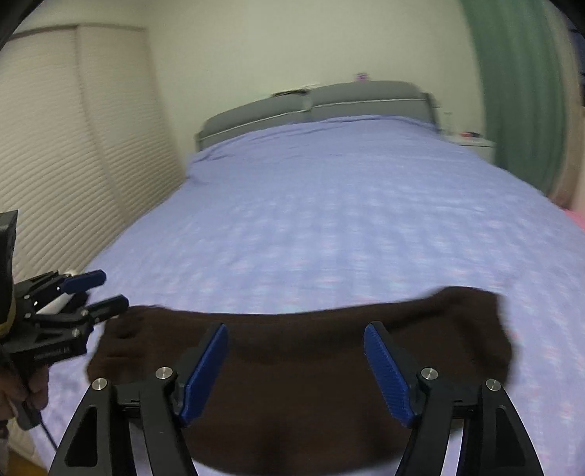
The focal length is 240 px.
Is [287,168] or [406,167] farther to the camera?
[287,168]

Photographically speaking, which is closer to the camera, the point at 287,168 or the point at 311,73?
the point at 287,168

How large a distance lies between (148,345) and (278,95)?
1.946m

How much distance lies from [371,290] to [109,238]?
174.7 cm

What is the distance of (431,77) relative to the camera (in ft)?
4.853

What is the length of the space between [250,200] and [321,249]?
15.16 inches

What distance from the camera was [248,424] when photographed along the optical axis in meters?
0.182

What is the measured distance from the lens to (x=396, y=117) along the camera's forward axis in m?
1.416

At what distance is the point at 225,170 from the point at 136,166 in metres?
1.063

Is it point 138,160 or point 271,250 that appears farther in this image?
point 138,160

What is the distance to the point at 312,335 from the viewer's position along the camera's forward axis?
0.262 m

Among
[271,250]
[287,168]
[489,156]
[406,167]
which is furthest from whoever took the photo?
[489,156]

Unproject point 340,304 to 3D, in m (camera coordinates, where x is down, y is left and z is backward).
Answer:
(0.091, -0.067, -0.320)

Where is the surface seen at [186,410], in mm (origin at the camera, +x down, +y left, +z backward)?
(53, 34, -56)

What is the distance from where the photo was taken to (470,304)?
0.206 metres

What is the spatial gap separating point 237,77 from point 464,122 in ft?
6.853

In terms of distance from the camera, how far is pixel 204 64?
1699 millimetres

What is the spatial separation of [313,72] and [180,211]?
1.640 meters

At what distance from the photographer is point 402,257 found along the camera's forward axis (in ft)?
1.227

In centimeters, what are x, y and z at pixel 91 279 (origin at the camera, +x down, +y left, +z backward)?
(4.5, 25.5, -22.3)

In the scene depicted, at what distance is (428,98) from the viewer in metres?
1.478

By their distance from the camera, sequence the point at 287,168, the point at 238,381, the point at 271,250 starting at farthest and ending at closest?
1. the point at 287,168
2. the point at 271,250
3. the point at 238,381

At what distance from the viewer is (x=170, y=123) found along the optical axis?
2.015m
